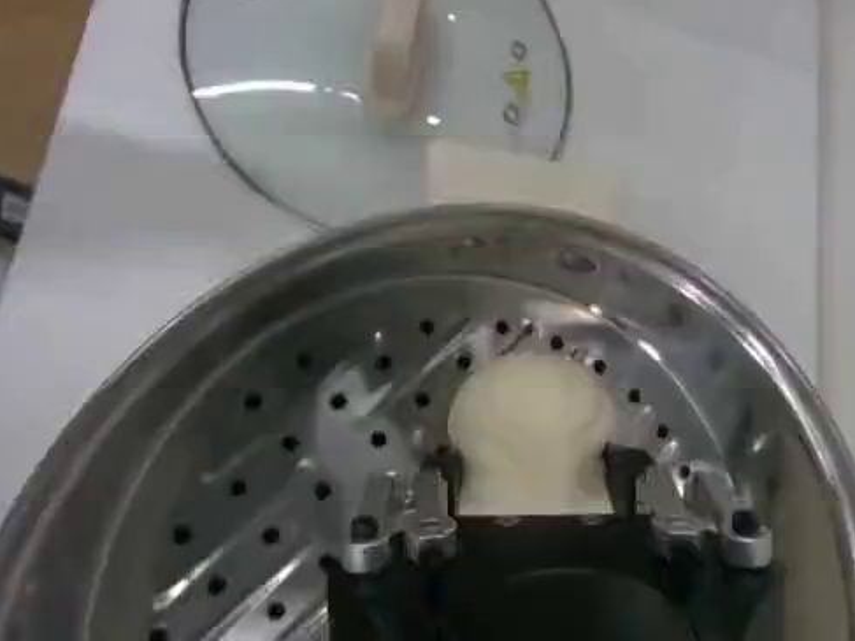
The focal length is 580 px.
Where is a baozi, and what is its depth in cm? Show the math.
Pixel: (527, 431)
Endpoints: (448, 433), (611, 433)
Span in the image = 611 - 448 = 163 px
Actual span ~ 6.2 cm
Distance from the camera = focal length * actual span / span in the image = 580 * 6.2 / 163 = 22.1 cm
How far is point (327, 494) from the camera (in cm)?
23.3
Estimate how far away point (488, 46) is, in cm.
45.8
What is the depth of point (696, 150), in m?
0.496
